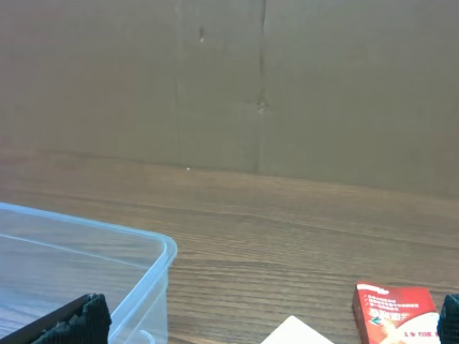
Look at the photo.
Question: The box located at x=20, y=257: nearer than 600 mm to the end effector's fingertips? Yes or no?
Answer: Yes.

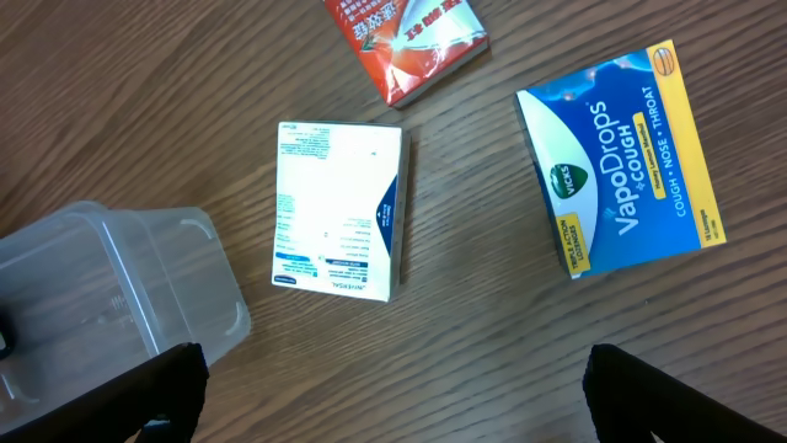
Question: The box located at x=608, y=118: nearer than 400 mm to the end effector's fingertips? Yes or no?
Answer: Yes.

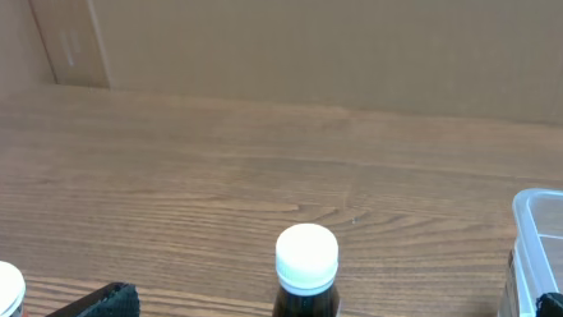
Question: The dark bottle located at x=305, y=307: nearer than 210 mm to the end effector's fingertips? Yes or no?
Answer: Yes.

